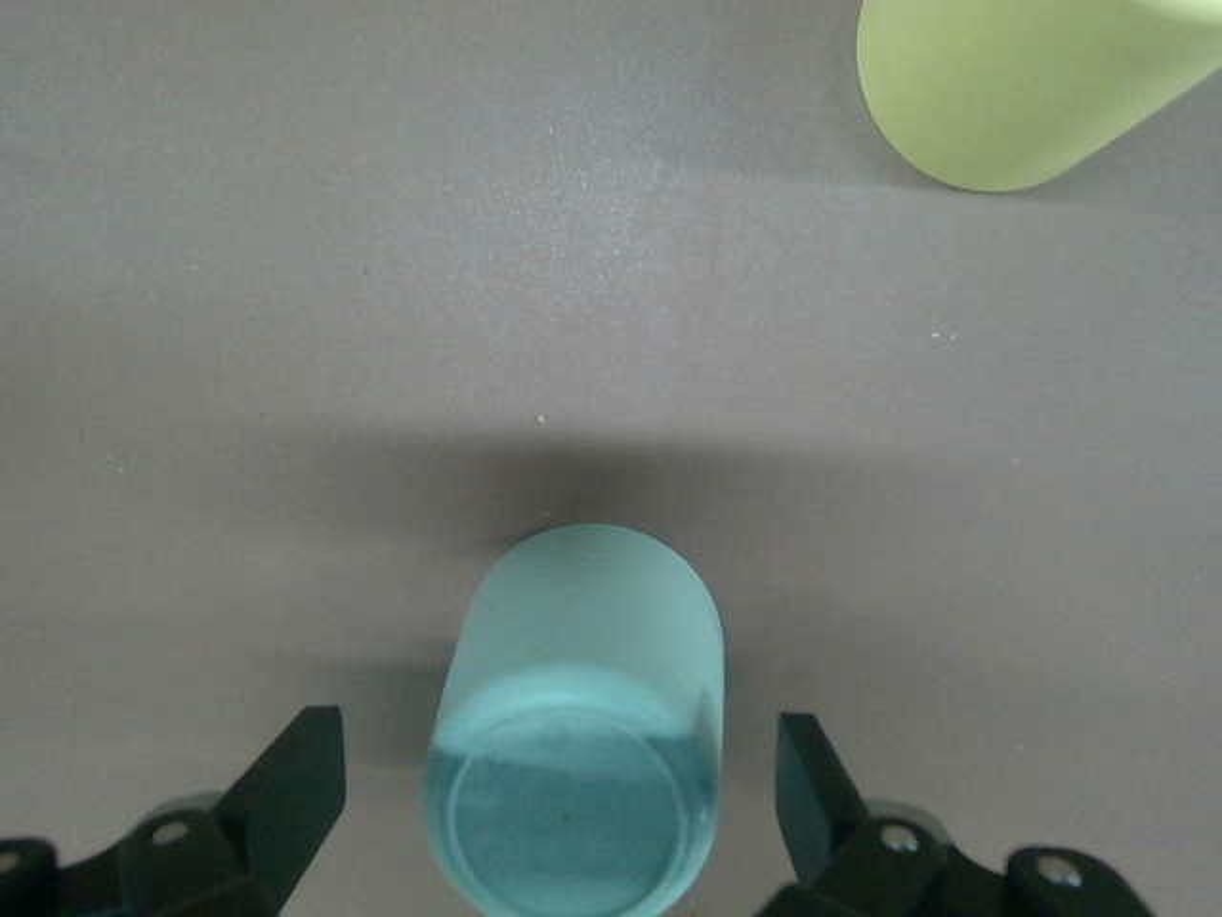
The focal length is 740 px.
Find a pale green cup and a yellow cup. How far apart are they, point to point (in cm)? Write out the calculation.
Pale green cup: pixel (577, 734), depth ≈ 13.1 cm
Yellow cup: pixel (1022, 86), depth ≈ 15.0 cm
Gap across the image ≈ 15.4 cm
Depth gap = 15.0 - 13.1 = 1.9 cm
Straight-line distance = √(gap across the image² + depth gap²) = √(15.4² + 1.9²) = 15.5 cm
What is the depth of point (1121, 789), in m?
0.22
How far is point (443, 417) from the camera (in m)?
0.21
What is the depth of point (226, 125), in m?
0.20
